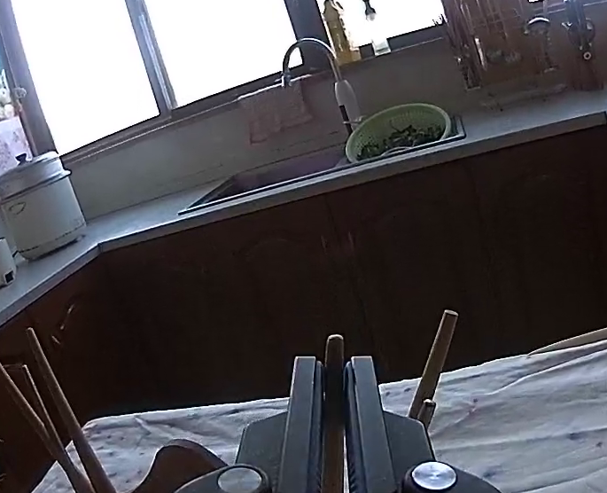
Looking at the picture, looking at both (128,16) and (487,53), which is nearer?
(487,53)

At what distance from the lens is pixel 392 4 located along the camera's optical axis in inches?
71.42

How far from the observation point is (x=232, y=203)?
1.44 m

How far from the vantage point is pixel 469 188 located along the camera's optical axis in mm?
1242

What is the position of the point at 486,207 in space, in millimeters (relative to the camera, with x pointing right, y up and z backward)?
(435, 90, -1246)

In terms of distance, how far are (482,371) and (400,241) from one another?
2.862 feet

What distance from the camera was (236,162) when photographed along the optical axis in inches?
77.24

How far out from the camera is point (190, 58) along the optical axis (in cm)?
209.2

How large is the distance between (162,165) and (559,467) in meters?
1.94

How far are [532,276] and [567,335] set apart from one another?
0.666 feet

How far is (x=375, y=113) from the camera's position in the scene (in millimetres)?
1714

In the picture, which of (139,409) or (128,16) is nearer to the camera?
(139,409)

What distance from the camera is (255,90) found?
187.1 cm

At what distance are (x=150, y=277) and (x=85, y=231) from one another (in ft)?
1.32

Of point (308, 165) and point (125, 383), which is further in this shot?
point (308, 165)

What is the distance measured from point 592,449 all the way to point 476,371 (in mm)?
151

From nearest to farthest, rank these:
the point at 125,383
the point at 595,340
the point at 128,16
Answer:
the point at 595,340 → the point at 125,383 → the point at 128,16

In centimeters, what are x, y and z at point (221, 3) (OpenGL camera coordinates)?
(-32.7, 95.1, -198.2)

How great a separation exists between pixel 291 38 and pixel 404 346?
4.006ft

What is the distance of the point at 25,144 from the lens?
223.6 centimetres

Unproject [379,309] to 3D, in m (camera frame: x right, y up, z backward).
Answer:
(0.198, -0.166, -1.411)

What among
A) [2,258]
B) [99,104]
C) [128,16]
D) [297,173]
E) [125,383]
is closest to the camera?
[2,258]

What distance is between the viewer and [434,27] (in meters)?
1.68
